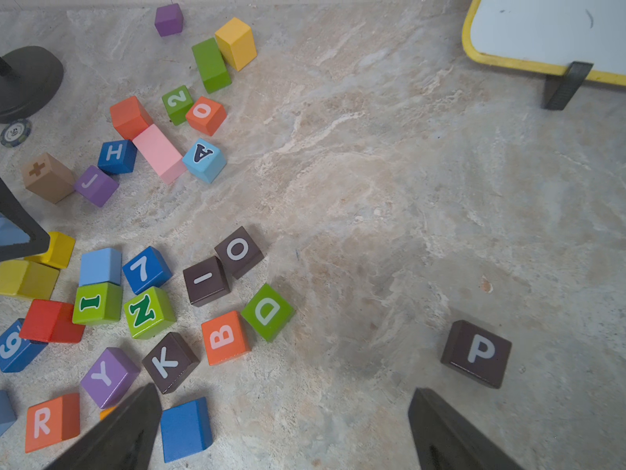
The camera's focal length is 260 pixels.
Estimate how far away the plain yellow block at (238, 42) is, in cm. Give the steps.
Actual span ≈ 4.0 cm
Opposite edges: (222, 55), (251, 32)
Span in pixels = √((251 − 222)² + (55 − 32)²) = 37 px
Distance = focal length × actual span ÷ span in pixels = 260 × 4.0 ÷ 37 = 28.1 cm
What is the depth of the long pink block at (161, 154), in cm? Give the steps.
Actual span ≈ 6.3 cm
Opposite edges: (143, 131), (178, 176)
Span in pixels = √((178 − 143)² + (176 − 131)²) = 57 px
Distance = focal length × actual span ÷ span in pixels = 260 × 6.3 ÷ 57 = 28.7 cm
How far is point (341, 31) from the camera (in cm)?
30.5
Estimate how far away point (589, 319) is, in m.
0.179
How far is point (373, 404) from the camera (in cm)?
18.3
